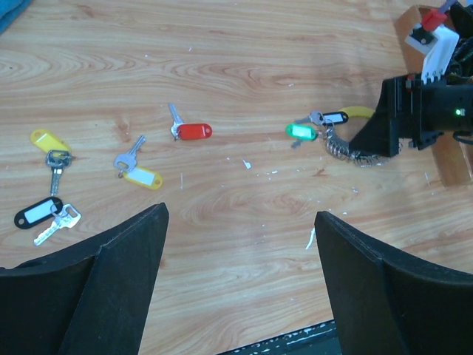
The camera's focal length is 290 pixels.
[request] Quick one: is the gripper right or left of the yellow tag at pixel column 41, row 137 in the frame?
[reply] Right
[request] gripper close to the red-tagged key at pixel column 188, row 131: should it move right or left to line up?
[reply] Left
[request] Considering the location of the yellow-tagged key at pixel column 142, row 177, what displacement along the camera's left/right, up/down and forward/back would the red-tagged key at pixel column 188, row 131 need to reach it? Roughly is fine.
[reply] 5 centimetres left, then 6 centimetres down, then 3 centimetres back
